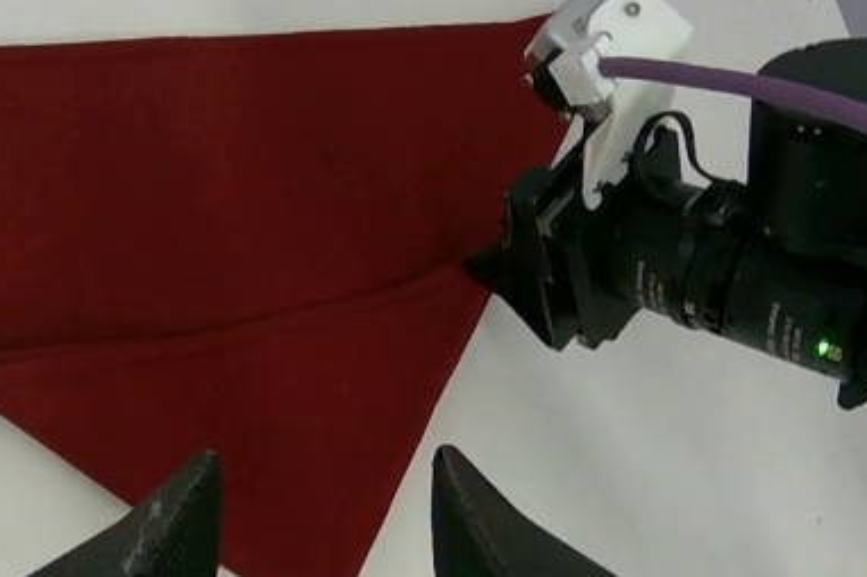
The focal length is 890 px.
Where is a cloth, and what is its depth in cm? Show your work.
Pixel: (171, 251)
Edges: (208, 38), (233, 569)
Size in pixels = sqrt((233 - 208)^2 + (569 - 38)^2) = 532 px
Physical size: about 29.6 cm
Depth = focal length * physical size / size in pixels = 890 * 29.6 / 532 = 49.5 cm
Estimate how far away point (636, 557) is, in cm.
53.5
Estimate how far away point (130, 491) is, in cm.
43.3
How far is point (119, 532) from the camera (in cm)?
10.6
